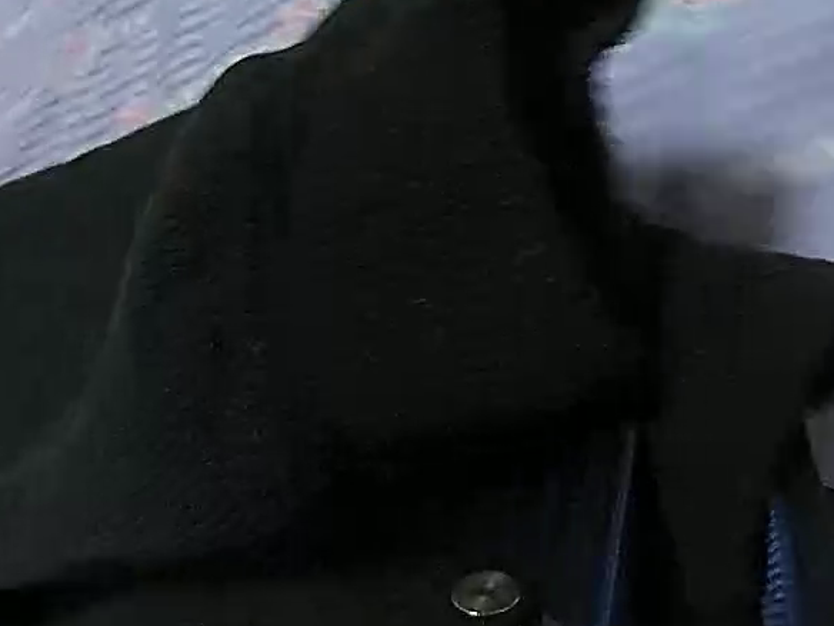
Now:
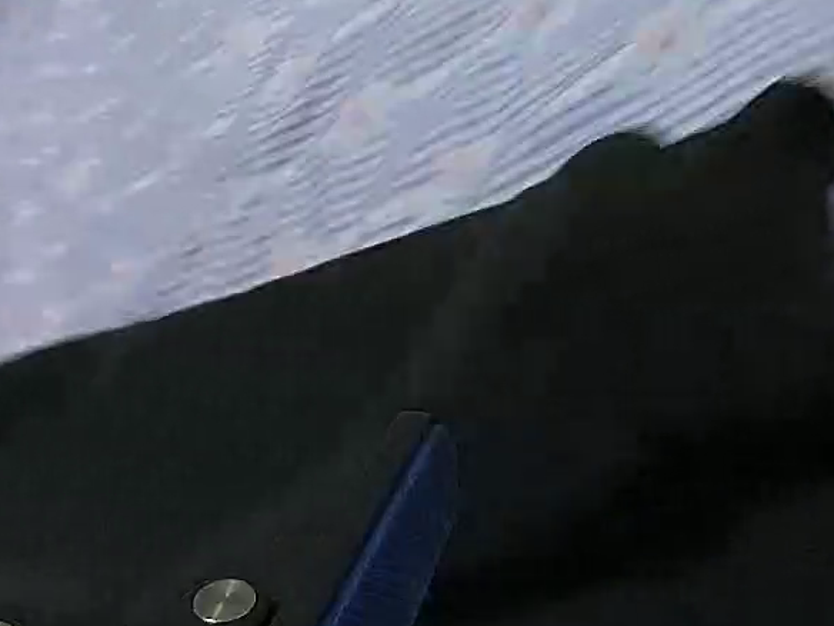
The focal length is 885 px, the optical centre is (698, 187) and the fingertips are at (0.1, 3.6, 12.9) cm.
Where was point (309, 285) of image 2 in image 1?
[126, 158]
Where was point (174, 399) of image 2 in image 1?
[7, 280]
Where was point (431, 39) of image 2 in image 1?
out of view
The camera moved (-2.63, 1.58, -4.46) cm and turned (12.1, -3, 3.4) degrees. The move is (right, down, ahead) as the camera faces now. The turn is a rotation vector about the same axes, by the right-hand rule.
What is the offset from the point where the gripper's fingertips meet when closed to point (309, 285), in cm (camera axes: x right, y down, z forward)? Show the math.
Match in image 1: (126, 158)
Lens distortion: too large to triangulate
Estimated depth ≈ 27.5 cm
Right of the camera ≈ -13.1 cm
Down from the camera ≈ 3.3 cm
Offset = (right, down, depth) - fingertips = (-13.1, 3.3, 27.5) - (0.1, 3.6, 12.9) = (-13.2, -0.3, 14.6) cm
Between the fingers? no
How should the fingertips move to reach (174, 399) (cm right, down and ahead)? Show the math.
Match in image 1: (7, 280)
Lens distortion: too large to triangulate
Estimated depth ≈ 27.9 cm
Right of the camera ≈ -19.4 cm
Down from the camera ≈ 7.8 cm
Offset = (right, down, depth) - fingertips = (-19.4, 7.8, 27.9) - (0.1, 3.6, 12.9) = (-19.5, 4.2, 15.0) cm
Between the fingers? no
